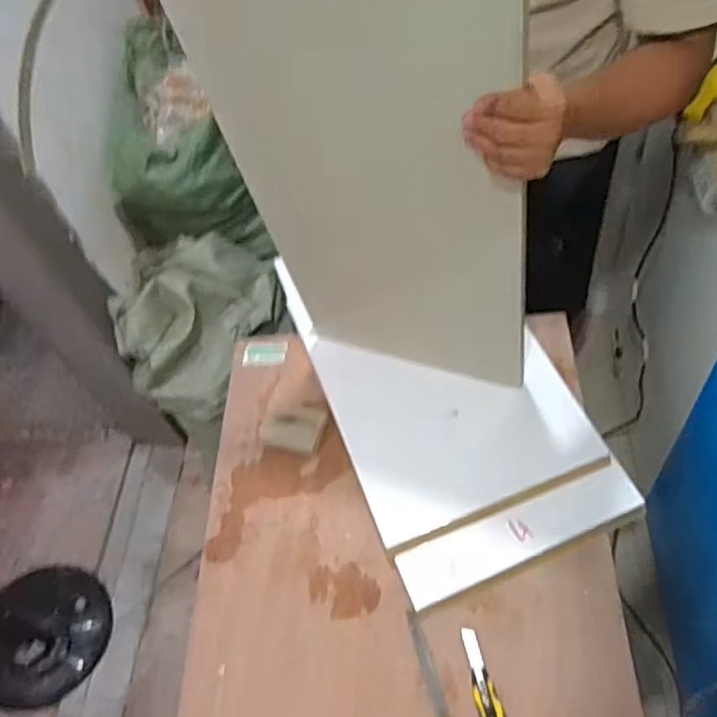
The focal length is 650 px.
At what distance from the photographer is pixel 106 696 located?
137.3cm

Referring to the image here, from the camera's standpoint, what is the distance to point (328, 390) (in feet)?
3.55

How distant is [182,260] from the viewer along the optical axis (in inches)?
55.30

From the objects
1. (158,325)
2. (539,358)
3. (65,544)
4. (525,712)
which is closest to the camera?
(525,712)

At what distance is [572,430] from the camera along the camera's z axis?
3.211ft

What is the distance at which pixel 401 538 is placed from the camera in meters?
0.93

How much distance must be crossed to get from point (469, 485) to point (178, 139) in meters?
0.89

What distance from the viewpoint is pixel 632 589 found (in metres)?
1.33

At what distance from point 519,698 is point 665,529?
0.57 m

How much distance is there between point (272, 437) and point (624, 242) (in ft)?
3.11

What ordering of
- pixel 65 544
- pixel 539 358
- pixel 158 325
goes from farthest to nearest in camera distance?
pixel 65 544, pixel 158 325, pixel 539 358

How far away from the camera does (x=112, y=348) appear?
1.42 metres

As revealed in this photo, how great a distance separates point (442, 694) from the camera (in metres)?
0.82

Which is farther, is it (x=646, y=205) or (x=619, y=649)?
(x=646, y=205)

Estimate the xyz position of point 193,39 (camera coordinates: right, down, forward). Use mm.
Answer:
(-173, -339, 743)

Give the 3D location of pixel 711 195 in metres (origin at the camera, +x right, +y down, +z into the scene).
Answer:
(0.520, -0.240, 0.927)

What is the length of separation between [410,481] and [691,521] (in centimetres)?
53.6

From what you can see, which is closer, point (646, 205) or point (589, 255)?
point (589, 255)

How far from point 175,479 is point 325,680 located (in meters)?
0.89

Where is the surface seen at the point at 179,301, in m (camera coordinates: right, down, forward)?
(-0.351, -0.110, 1.355)

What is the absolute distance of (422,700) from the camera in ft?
2.75

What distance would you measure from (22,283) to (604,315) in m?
1.28

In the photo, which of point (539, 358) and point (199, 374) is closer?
point (539, 358)
